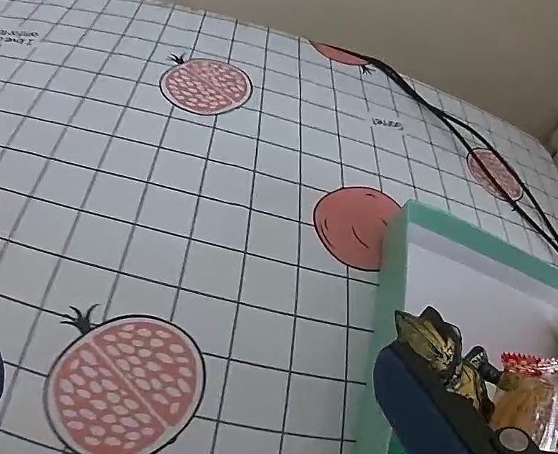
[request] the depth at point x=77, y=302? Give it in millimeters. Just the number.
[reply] 181
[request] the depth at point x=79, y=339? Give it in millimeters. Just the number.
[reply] 172
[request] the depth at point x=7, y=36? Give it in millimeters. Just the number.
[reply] 273
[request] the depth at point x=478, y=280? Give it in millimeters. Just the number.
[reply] 268
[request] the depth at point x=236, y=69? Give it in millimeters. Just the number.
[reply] 322
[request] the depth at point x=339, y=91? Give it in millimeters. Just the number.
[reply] 348
